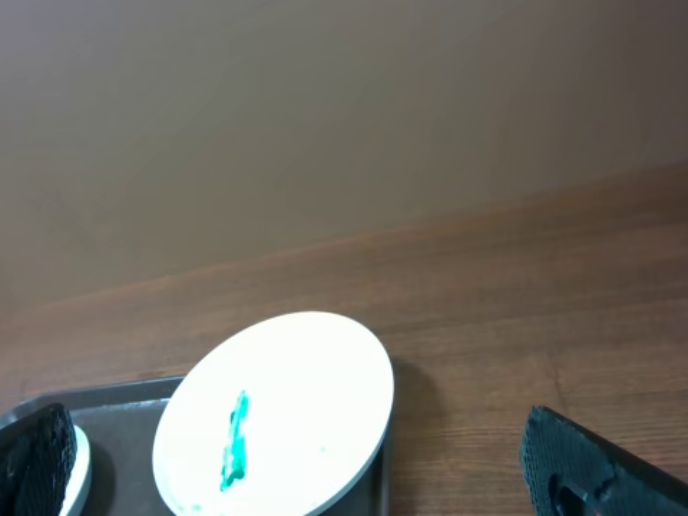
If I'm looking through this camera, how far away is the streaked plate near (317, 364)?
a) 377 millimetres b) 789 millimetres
a
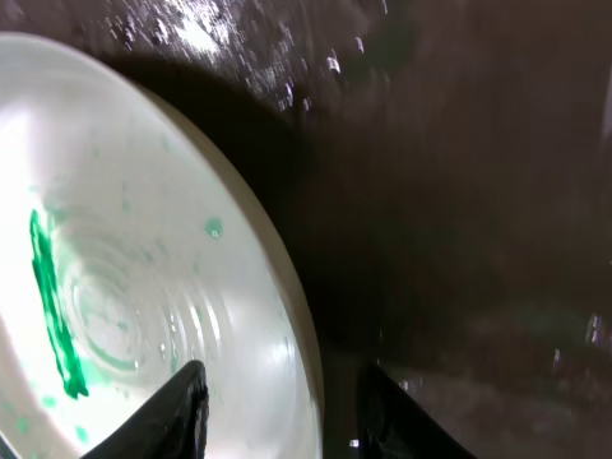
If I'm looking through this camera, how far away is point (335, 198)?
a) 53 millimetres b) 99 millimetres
b
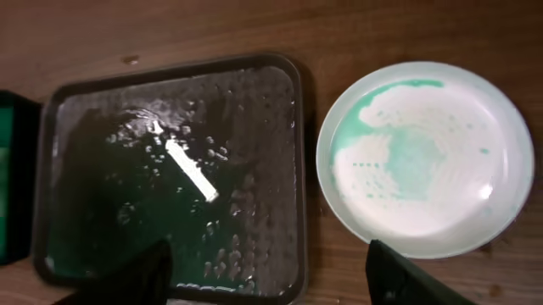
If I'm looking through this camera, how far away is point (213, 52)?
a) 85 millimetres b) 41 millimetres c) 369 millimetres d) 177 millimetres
c
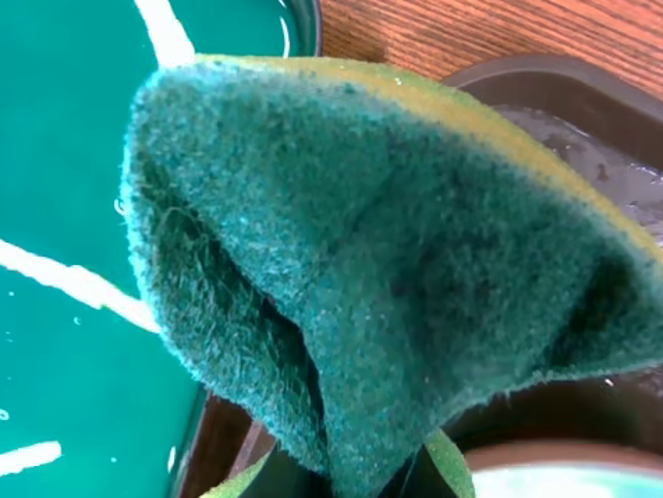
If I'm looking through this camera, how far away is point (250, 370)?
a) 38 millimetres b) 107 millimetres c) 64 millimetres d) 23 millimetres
c
